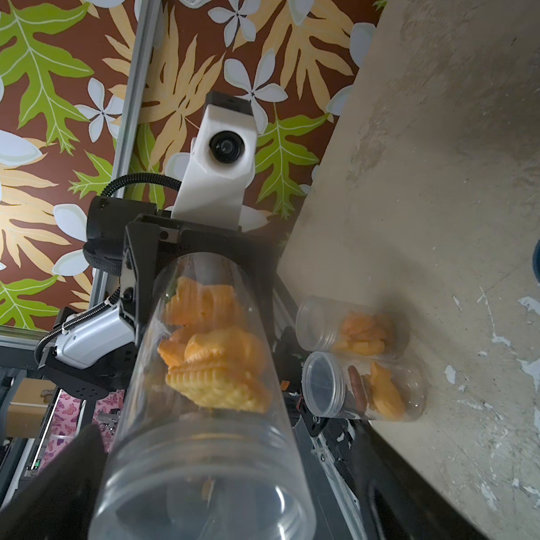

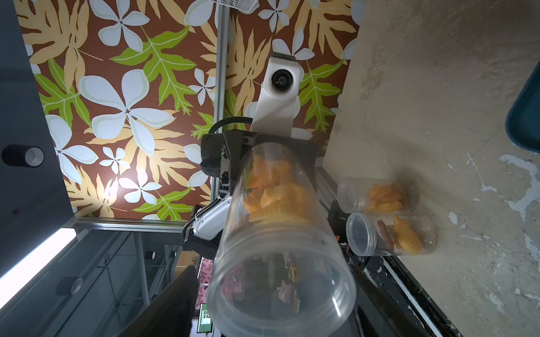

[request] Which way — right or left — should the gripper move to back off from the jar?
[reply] left
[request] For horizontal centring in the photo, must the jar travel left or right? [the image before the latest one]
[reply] left
